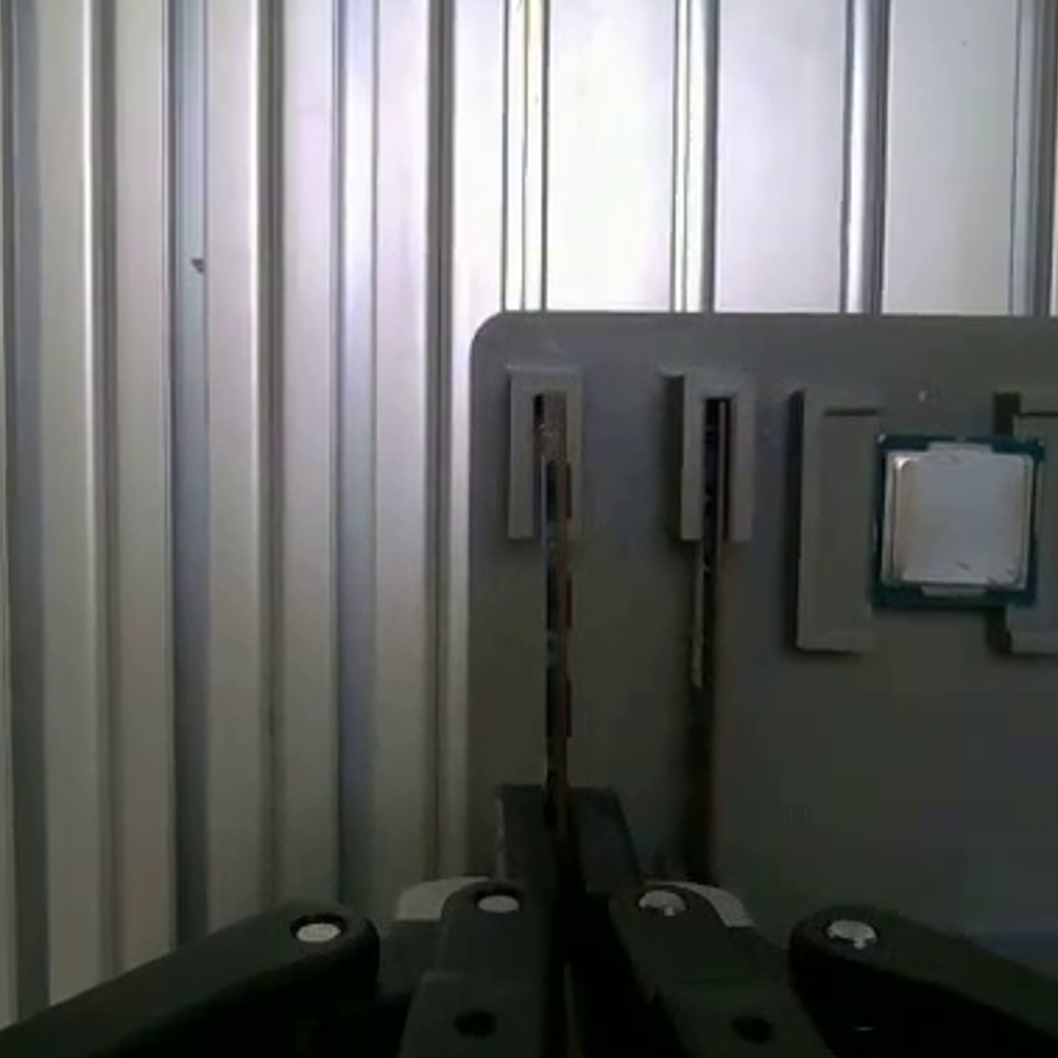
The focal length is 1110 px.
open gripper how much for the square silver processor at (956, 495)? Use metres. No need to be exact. 0.03 m.
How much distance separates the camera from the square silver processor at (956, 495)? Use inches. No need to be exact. 9 in.
